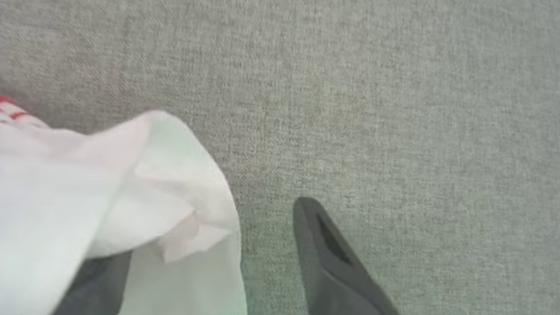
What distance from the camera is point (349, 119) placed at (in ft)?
0.50

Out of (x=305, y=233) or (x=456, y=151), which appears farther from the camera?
(x=456, y=151)

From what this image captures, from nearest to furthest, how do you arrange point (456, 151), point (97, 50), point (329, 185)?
point (97, 50) < point (329, 185) < point (456, 151)

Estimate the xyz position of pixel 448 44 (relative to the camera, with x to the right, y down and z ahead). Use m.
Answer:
(0.068, -0.046, 0.176)

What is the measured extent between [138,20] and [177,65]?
0.81 inches

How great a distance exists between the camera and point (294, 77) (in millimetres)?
148

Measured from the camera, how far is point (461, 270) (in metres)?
0.16

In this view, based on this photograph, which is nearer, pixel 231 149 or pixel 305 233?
pixel 305 233

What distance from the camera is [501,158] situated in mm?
175

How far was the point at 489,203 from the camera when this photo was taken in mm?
168

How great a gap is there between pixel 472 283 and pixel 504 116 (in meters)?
0.07

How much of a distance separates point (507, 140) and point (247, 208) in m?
0.11

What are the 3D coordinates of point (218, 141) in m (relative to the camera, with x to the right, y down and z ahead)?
(-0.020, -0.005, 0.133)

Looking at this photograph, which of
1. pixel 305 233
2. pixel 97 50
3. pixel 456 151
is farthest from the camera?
pixel 456 151

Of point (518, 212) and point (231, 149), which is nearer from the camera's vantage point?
point (231, 149)

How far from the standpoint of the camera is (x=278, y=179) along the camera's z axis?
13.9 cm

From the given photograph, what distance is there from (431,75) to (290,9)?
0.205ft

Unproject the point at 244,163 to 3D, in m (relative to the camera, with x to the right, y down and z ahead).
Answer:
(-0.012, 0.002, 0.135)

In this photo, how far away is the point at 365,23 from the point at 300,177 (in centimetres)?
6.8

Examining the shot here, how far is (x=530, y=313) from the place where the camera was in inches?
6.58

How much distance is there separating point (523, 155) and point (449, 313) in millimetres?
72

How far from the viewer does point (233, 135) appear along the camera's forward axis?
136 mm

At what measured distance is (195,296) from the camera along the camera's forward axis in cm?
12.3
